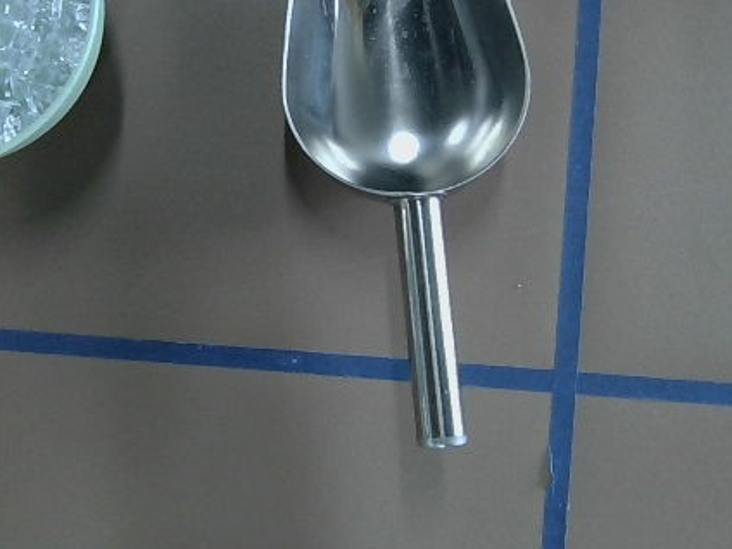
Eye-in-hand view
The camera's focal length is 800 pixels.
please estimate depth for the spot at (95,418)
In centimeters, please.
The camera is 35.9 centimeters from the spot at (95,418).
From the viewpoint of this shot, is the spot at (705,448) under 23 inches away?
Yes
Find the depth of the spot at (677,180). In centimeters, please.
I'd say 36.0 centimeters.
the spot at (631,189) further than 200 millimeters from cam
Yes
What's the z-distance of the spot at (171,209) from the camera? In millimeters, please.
356 millimeters.
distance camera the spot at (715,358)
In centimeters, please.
Close to 36.3 centimeters.
